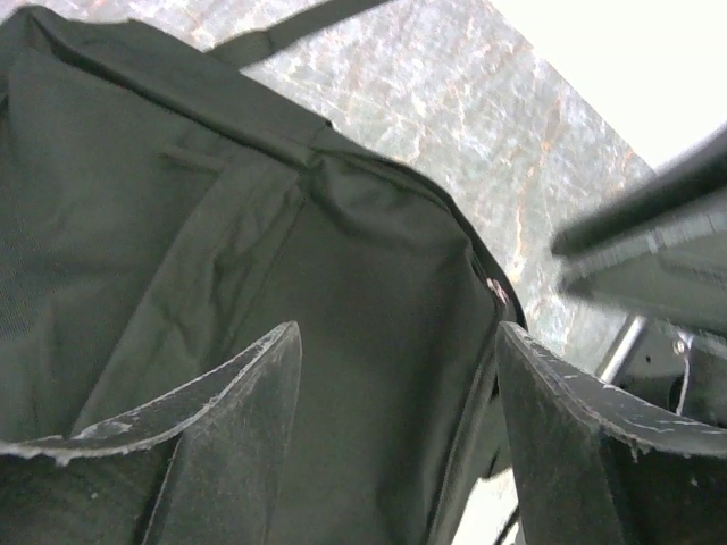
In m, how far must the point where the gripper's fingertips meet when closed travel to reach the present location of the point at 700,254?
0.106

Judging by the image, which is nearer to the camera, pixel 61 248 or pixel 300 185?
pixel 61 248

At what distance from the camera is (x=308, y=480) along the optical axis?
0.296 metres

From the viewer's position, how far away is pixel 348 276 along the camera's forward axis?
0.345 m

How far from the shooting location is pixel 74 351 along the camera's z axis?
27.4 cm

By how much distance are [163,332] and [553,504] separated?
0.236 metres

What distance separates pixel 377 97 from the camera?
18.14 inches

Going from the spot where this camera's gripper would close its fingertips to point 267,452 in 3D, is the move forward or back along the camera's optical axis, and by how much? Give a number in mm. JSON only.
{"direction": "back", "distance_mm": 35}

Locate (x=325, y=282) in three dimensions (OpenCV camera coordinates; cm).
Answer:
(-2.5, 0.7, 34.1)

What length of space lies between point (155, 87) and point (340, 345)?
21.2 centimetres

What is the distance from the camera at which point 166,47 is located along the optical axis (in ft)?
1.230

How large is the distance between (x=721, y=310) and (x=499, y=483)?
0.265 metres

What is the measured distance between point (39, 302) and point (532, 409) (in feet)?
0.892

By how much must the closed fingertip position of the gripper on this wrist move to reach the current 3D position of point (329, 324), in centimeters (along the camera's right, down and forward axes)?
(-3.3, 1.6, 18.3)

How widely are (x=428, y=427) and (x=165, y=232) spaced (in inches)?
7.76

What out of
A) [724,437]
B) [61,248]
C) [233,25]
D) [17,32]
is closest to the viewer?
[724,437]

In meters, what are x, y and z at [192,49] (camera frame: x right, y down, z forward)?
(-0.130, -0.171, 0.387)

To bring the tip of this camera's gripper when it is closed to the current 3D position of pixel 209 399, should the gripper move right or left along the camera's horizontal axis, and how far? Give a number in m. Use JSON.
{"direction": "left", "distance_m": 0.039}

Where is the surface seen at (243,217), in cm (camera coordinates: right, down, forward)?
(-7.5, -3.5, 31.6)

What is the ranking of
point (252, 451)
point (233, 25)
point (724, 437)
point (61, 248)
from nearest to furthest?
point (724, 437)
point (252, 451)
point (61, 248)
point (233, 25)

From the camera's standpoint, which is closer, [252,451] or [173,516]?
[173,516]

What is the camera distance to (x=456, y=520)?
28.3 cm

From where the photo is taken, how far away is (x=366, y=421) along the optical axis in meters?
0.313

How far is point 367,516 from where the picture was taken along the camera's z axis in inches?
11.53

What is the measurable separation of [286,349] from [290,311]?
0.653ft

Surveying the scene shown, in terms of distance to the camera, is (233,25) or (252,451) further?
(233,25)

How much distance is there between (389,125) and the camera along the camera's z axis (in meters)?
0.454
